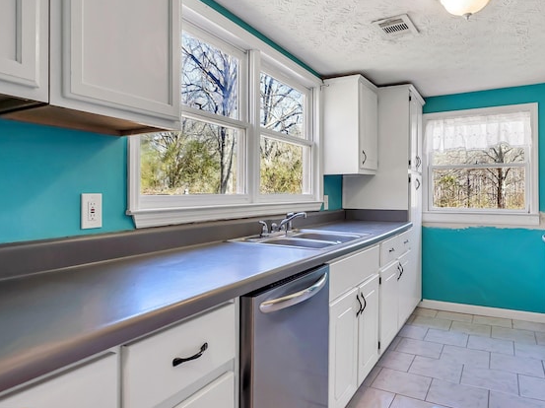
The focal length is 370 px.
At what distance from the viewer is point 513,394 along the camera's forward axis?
6.96 feet

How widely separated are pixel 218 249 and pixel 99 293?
745 mm

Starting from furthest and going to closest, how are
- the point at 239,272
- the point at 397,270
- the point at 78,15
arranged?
the point at 397,270 > the point at 239,272 > the point at 78,15

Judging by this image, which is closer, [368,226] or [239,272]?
[239,272]

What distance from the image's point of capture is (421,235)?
3.76 metres

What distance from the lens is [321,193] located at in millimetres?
3064

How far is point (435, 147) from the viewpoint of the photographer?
147 inches

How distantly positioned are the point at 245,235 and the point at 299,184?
952 millimetres

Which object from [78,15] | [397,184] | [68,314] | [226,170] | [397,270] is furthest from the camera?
[397,184]

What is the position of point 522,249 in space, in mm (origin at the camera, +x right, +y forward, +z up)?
(2308, 3377, -422)

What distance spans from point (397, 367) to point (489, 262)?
5.57 feet

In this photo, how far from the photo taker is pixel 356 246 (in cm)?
189

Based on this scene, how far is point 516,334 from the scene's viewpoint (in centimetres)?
302

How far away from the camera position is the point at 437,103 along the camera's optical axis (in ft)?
12.2

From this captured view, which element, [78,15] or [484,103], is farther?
[484,103]

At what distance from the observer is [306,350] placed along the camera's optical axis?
145 centimetres

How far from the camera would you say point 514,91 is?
11.1 feet

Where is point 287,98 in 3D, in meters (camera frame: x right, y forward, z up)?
(0.11, 2.78, 0.80)

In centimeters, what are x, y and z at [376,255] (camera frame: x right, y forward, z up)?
(64, 227, -32)

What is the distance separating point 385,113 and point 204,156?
2.03m

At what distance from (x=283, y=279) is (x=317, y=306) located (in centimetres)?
29

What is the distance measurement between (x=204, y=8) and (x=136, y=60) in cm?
87

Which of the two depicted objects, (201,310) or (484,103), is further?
(484,103)
